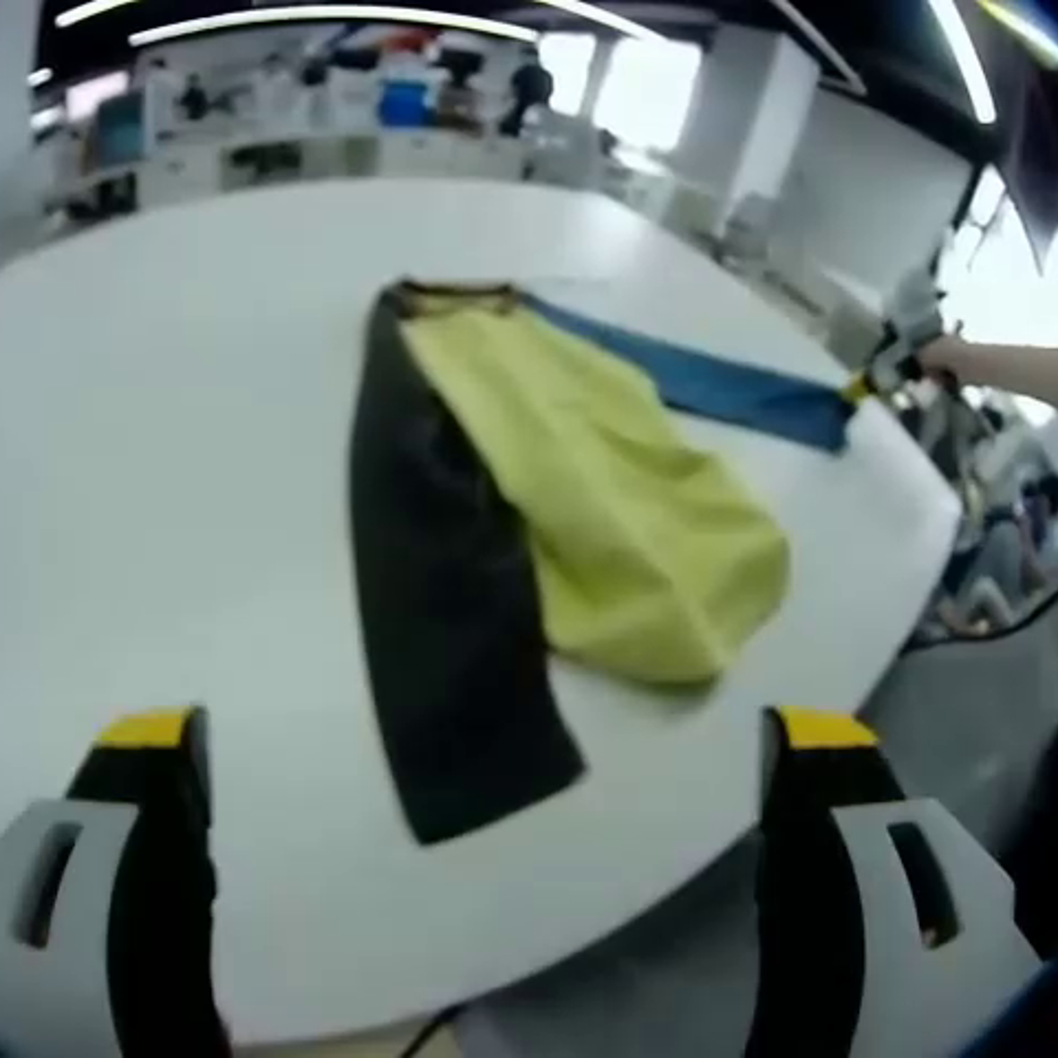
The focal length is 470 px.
narrower than 200 millimetres, the dark panel? (yes/no)
Answer:
yes
